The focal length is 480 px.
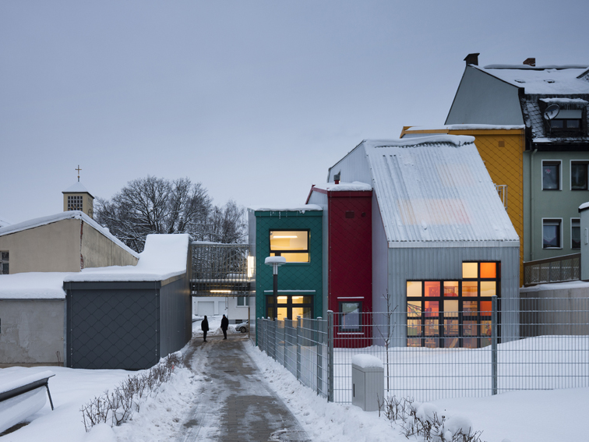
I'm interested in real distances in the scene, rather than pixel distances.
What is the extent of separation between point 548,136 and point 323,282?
13.0 meters

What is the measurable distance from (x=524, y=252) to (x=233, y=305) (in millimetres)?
22301

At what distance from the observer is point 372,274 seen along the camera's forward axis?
21312mm

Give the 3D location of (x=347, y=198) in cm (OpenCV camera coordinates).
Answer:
(232, -100, 2149)

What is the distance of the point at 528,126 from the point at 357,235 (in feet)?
33.8

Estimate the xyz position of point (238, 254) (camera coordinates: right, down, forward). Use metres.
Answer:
(-3.34, 2.00, 28.87)

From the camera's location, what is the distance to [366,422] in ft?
23.3

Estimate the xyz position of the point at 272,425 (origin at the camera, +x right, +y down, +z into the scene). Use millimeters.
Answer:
(-384, 3509, 8322)

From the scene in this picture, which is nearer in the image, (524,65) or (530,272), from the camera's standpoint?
(530,272)

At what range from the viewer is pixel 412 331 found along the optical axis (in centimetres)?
1734

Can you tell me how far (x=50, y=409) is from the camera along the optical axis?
8.78m

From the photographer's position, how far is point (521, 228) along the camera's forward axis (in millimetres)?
23550

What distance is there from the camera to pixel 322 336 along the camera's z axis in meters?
9.15

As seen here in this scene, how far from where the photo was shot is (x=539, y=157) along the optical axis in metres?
23.8

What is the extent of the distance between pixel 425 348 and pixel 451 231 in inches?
444

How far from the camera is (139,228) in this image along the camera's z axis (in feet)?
147

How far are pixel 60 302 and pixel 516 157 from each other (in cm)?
2078

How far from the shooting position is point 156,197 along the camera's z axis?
1825 inches

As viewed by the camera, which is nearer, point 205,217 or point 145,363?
point 145,363

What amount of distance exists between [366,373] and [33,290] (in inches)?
412

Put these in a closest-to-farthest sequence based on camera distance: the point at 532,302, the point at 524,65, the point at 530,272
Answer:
the point at 532,302 < the point at 530,272 < the point at 524,65

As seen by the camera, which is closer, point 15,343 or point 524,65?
point 15,343

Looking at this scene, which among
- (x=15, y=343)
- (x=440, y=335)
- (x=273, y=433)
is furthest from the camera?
(x=15, y=343)
